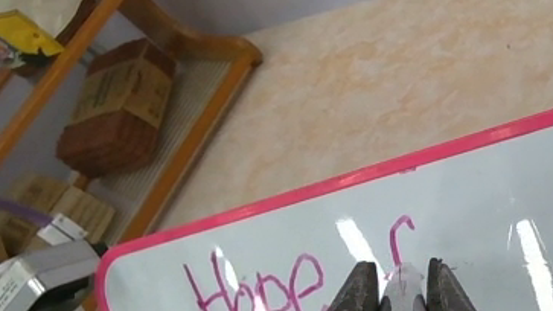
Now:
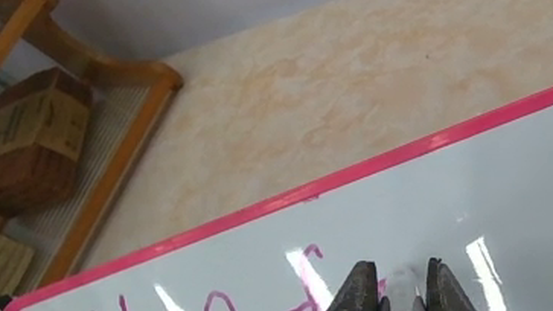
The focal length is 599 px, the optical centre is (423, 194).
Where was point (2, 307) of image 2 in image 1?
[100, 254]
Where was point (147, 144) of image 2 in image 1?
[225, 116]
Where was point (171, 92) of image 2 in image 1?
[250, 68]
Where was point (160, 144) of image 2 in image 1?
[238, 117]
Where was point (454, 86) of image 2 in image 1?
[534, 77]
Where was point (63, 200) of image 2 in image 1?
[143, 165]
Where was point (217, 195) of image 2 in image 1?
[290, 170]
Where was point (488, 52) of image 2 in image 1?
out of view
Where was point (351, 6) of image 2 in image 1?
out of view
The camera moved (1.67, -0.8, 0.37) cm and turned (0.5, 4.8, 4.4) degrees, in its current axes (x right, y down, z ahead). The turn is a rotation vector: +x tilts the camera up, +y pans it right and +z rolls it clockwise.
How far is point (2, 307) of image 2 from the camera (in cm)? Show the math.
Match in image 1: (100, 254)
Lens distortion: too large to triangulate
Estimated depth ~ 30.3 cm
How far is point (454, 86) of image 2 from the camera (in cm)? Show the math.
Match in image 1: (534, 77)
Lens distortion: small
Corrected for the turn = (534, 77) rotated by (-0.5, -4.8, -4.4) degrees = (474, 78)
Parallax in x = 474 - 454 = 20 px
Pixels from centre = 474 - 423 = 51 px
Depth = (focal length * move right - pixels from centre * move ahead) / parallax = (599 * 1.67 - 51 * 0.37) / 20 = (1000.33 - 18.87) / 20 = 981.46 / 20 = 49.1 cm
